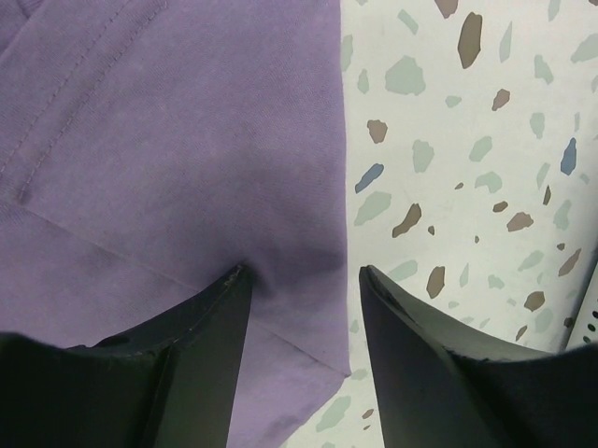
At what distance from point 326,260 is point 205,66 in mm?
91

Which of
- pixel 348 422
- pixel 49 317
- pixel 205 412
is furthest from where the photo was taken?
pixel 348 422

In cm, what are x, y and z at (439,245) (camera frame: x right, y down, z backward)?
(7.0, 0.8, -19.2)

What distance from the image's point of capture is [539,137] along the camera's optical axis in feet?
0.620

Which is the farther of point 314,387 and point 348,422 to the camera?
point 348,422

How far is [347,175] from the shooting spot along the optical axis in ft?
0.508

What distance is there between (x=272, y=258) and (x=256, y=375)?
0.064 meters

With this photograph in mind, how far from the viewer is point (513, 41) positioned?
160mm

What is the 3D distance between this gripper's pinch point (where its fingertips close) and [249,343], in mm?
46

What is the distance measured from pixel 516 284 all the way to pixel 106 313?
230mm

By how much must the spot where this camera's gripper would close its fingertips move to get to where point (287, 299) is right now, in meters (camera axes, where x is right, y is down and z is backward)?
(-0.007, 0.013, -0.016)

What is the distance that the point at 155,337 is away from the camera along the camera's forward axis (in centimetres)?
7.7

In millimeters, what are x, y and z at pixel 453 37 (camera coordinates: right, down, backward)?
(60, -78, -148)

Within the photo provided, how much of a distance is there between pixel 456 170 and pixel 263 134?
0.098m

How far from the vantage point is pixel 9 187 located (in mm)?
110

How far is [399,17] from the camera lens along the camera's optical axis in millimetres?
137

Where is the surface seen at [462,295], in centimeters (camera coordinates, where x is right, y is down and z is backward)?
(9.2, 3.9, -21.6)

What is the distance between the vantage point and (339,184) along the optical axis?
0.499 ft

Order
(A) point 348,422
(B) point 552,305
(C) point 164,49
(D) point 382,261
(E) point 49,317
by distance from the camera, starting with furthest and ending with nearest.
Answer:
(B) point 552,305 → (A) point 348,422 → (D) point 382,261 → (E) point 49,317 → (C) point 164,49

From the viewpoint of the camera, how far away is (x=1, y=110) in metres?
0.103

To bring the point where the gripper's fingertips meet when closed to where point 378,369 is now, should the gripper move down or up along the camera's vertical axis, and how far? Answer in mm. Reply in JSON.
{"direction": "down", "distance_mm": 26}

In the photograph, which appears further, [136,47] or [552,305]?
[552,305]

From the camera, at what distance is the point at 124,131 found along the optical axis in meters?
0.116

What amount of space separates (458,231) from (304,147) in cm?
10.2

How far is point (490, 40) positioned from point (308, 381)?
0.182m

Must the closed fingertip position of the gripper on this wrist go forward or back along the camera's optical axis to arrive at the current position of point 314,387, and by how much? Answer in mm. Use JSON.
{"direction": "forward", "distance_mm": 47}

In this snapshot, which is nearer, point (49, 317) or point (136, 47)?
point (136, 47)
